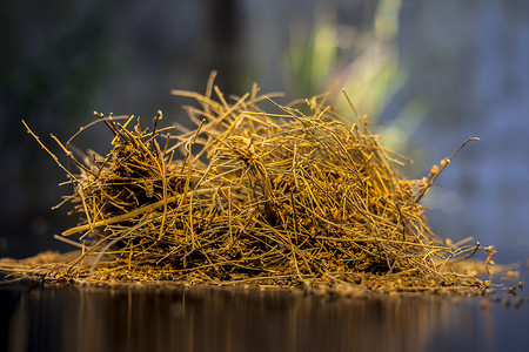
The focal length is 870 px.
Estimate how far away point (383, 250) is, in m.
0.295
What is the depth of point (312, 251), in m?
0.305
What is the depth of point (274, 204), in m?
0.308
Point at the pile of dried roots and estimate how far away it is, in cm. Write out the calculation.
Location: (254, 203)
Edges: (71, 182), (490, 249)
Span in the image = √((490 − 71)² + (249 − 182)²) = 424 px
Actual span ≈ 15.0 cm
Depth = focal length × actual span ÷ span in the image = 870 × 15.0 ÷ 424 = 30.8 cm
